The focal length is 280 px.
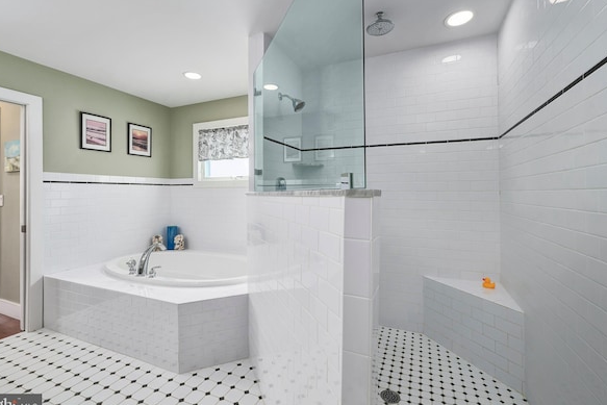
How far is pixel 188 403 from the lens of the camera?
160cm

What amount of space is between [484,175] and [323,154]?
165 cm

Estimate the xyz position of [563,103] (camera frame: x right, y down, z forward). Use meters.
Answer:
(1.12, -0.43, 1.20)

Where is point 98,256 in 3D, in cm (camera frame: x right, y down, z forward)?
(-212, 56, 292)

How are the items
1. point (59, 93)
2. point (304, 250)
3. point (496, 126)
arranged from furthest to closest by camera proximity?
1. point (59, 93)
2. point (496, 126)
3. point (304, 250)

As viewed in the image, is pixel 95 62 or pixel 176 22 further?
pixel 95 62

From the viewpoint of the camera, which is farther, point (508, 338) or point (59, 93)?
point (59, 93)

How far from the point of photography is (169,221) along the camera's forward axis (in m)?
3.72

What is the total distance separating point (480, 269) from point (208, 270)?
2722 millimetres

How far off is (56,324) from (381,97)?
3428mm

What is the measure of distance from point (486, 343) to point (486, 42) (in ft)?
7.19

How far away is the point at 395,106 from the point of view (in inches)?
96.2

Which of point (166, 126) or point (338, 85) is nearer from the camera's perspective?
point (338, 85)

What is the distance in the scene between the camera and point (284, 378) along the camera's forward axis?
47.7 inches

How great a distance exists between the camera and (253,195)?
1.82 meters

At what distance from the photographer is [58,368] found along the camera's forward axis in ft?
6.29

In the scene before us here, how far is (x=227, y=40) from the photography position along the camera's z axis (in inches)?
85.2

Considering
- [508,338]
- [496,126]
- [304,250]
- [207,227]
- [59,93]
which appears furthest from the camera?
[207,227]

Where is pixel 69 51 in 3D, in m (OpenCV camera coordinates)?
(-1.93, -1.25, 2.28)

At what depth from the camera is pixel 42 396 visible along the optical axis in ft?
5.42

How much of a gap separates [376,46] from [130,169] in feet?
9.66

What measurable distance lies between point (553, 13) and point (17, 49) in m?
3.58

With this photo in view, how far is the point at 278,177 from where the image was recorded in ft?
5.09
